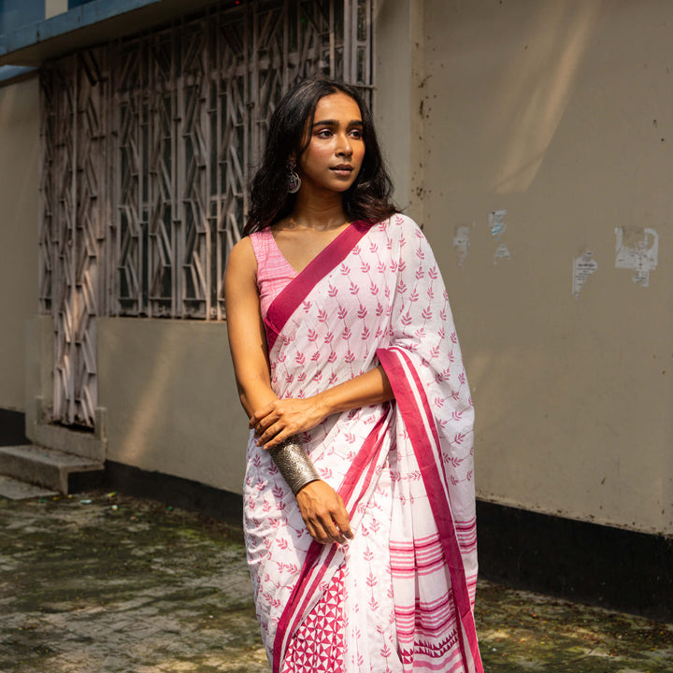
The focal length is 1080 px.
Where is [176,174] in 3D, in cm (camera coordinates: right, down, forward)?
(-109, -111, 736)

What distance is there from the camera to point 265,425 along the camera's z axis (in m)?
2.60

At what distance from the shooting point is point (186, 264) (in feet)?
23.8

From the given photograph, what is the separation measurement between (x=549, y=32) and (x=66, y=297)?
4781 mm

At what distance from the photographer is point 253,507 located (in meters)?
2.72

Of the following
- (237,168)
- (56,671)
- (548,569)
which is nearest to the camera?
(56,671)

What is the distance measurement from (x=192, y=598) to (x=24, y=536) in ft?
5.94

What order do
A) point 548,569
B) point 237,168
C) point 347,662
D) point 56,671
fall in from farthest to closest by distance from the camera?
point 237,168, point 548,569, point 56,671, point 347,662

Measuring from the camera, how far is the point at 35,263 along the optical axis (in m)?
9.23

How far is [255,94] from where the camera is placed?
6.63m

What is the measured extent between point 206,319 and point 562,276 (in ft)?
9.28

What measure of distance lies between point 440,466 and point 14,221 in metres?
7.70

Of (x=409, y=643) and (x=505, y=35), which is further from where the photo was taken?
(x=505, y=35)

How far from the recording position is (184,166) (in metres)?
7.30

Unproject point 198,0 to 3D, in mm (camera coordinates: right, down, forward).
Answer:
(-868, -2115, 6793)

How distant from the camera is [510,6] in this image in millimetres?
5172

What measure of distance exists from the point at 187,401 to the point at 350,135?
4738 millimetres

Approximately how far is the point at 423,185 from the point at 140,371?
2890 mm

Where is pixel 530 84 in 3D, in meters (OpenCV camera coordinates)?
(0.91, -1.18, 5.07)

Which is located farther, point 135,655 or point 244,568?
point 244,568

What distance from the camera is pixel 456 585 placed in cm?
265

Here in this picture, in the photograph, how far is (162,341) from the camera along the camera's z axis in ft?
24.3
